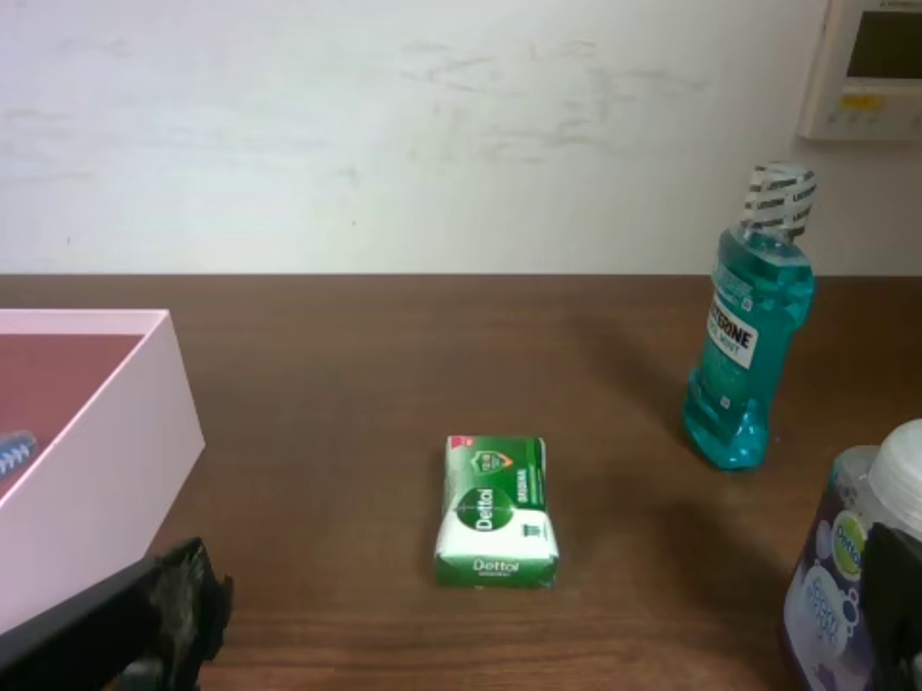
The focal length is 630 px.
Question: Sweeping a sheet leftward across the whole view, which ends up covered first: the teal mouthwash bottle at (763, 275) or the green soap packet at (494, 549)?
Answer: the teal mouthwash bottle

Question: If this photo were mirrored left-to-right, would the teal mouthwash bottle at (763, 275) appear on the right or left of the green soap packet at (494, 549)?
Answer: left

